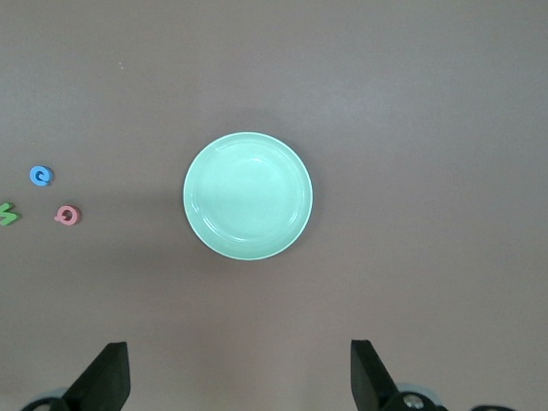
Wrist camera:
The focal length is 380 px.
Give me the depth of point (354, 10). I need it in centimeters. Roughly 55.3 cm from the viewpoint.
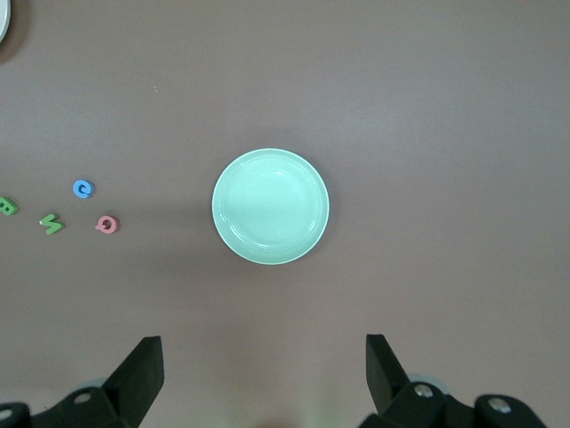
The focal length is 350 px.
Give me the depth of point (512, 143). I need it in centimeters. Roughly 57.4 cm from the viewpoint.
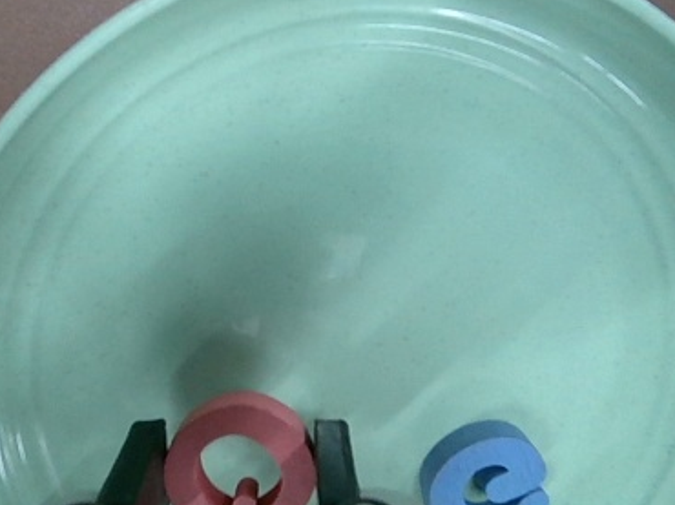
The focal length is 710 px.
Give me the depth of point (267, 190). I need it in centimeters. Roughly 15.8 cm from the viewpoint.
